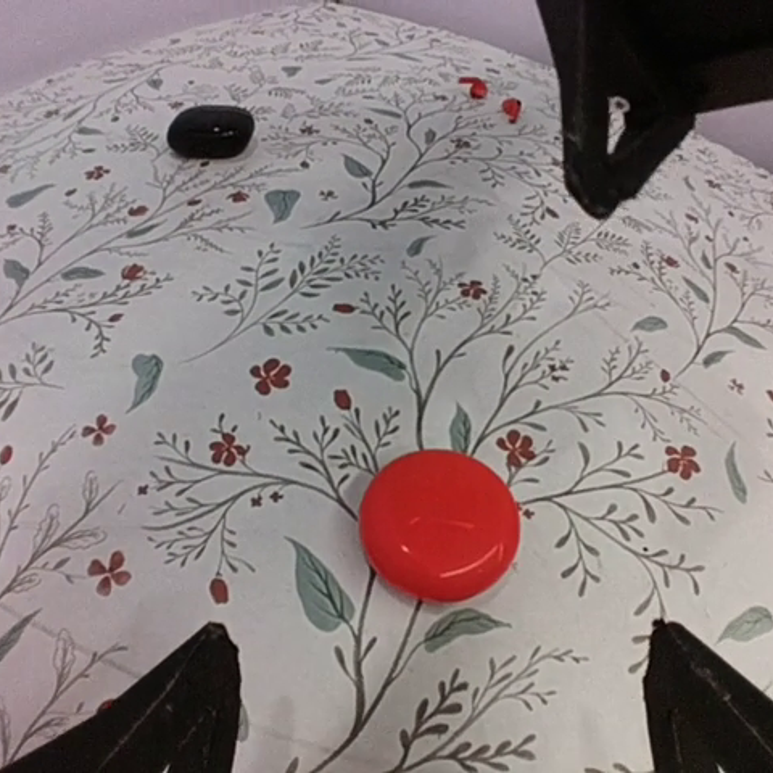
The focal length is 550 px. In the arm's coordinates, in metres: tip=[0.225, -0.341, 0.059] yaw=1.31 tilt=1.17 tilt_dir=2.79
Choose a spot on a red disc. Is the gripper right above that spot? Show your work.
Red disc: pixel (440, 522)
Going straight down, the gripper lands at: (400, 697)
Error right in the image: about 0.007 m
Error up in the image: about 0.047 m
Image right, in the arm's axes = (cos(yaw), sin(yaw)) = (cos(1.31), sin(1.31)) = (0.258, 0.966)
Image up, in the arm's axes = (-sin(yaw), cos(yaw)) = (-0.966, 0.258)
Move = error right * image right + error up * image up = 0.007 * (0.258, 0.966) + 0.047 * (-0.966, 0.258) = (-0.044, 0.019) m
New position = tip + move = (0.225, -0.341) + (-0.044, 0.019) = (0.181, -0.322) m
Length of the move = sqrt((-0.044)^2 + 0.019^2) = 0.048 m
Lined up (within 0.02 m)? 0.048 >= 0.02, so no
